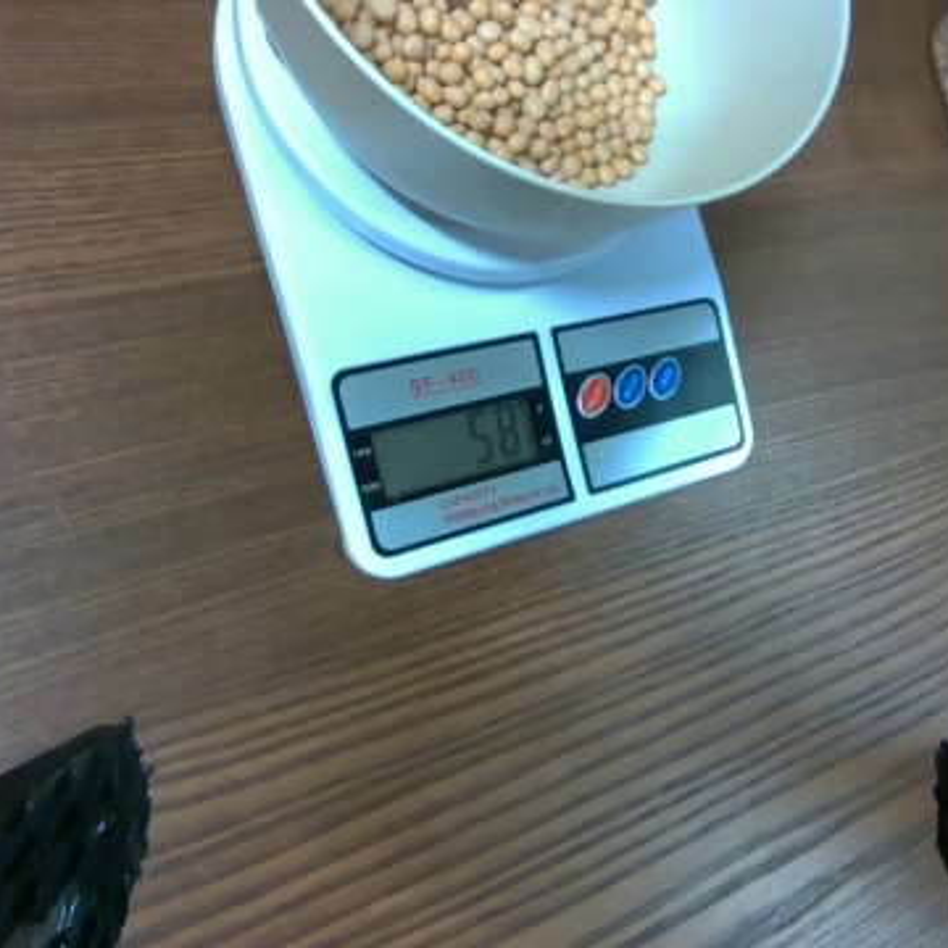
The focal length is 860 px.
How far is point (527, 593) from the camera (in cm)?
28.2
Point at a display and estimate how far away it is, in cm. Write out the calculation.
Pixel: (464, 446)
Edge pixels: (377, 468), (533, 429)
Apparent size = √((533 − 377)² + (468 − 429)²) = 161 px
True size ≈ 5.1 cm
Distance from the camera = focal length × true size ÷ apparent size = 860 × 5.1 ÷ 161 = 27.2 cm
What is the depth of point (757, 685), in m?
0.314
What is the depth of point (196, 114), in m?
0.259
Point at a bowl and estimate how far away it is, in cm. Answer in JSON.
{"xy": [751, 56], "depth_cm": 25.9}
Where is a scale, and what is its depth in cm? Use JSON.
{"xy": [522, 372], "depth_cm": 26.9}
